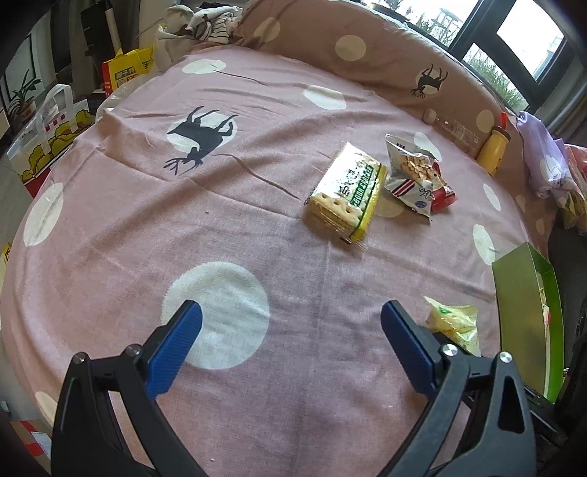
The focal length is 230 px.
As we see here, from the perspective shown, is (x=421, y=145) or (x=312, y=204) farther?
(x=421, y=145)

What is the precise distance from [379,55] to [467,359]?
1.818 ft

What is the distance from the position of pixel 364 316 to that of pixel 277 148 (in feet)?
0.553

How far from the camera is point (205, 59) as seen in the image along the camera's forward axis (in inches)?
10.53

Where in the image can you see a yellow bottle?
(493,150)

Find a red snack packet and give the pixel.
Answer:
(444,194)

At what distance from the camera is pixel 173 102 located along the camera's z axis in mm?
202

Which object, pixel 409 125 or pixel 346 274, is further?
pixel 409 125

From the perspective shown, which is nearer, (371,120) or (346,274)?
(346,274)

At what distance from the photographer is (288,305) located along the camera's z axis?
0.144 meters

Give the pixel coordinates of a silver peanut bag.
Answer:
(410,176)

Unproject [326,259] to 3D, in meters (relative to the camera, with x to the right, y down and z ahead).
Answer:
(0.025, 0.015, 0.168)

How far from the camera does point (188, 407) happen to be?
93mm

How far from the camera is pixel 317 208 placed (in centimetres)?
17.6

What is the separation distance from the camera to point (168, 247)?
0.136 metres

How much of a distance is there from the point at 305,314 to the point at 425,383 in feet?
0.305

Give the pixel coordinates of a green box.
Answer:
(528,315)

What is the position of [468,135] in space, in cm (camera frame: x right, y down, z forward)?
(43.3, -25.8, 38.8)

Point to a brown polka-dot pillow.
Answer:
(367,48)

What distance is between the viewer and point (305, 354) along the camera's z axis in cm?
13.0

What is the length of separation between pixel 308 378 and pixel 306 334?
3.0cm

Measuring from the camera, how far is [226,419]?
3.78 inches

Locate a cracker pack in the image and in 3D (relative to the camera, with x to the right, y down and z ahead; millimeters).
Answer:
(347,191), at (45, -41, 185)
